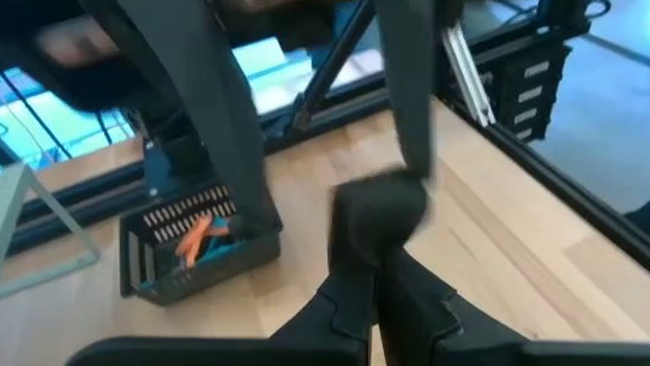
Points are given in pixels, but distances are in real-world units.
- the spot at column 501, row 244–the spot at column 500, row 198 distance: 62 mm
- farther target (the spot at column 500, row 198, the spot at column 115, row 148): The spot at column 115, row 148
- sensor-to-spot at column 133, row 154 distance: 575 mm
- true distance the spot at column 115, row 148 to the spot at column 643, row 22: 2867 mm
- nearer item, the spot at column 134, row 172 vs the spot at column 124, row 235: The spot at column 124, row 235
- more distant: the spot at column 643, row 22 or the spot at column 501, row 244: The spot at column 643, row 22
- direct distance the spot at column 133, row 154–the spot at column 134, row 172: 53 mm
